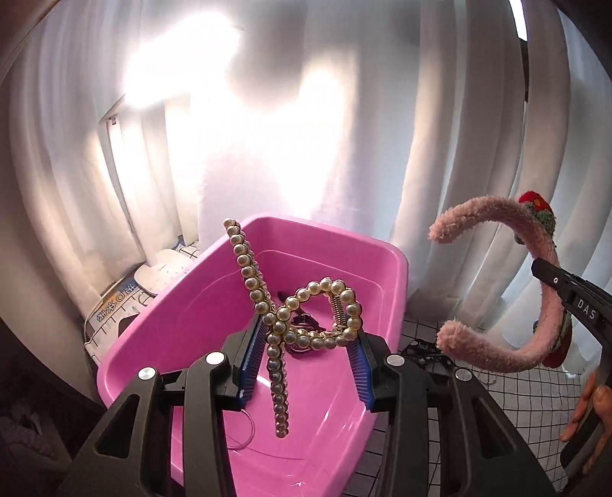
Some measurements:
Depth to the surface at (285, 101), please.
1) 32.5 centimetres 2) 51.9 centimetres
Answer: 1)
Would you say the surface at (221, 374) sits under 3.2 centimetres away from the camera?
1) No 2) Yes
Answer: 1)
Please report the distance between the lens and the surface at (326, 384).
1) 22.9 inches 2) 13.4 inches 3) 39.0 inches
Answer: 2)
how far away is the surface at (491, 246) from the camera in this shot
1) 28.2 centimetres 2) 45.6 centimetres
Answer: 1)
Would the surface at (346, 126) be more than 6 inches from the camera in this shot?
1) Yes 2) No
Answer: 1)
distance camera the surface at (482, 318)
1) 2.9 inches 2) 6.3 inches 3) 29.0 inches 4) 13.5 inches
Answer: 4)
